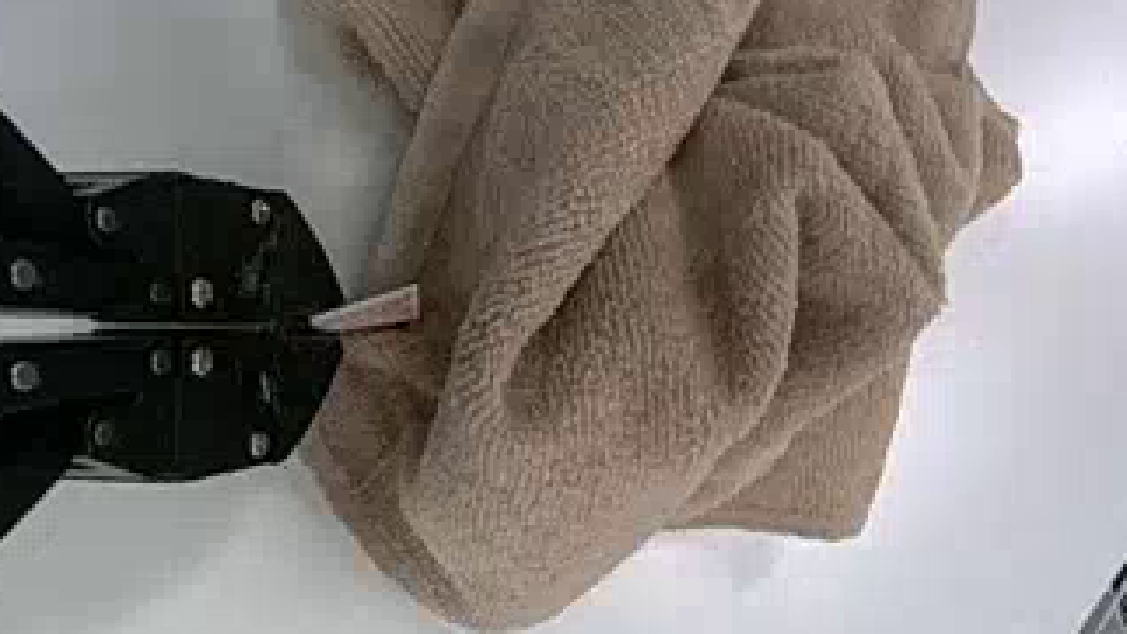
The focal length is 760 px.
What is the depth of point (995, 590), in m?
0.36
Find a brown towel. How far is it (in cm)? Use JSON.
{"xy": [708, 159], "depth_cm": 17.6}
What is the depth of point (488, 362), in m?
0.15
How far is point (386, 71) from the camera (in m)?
0.20
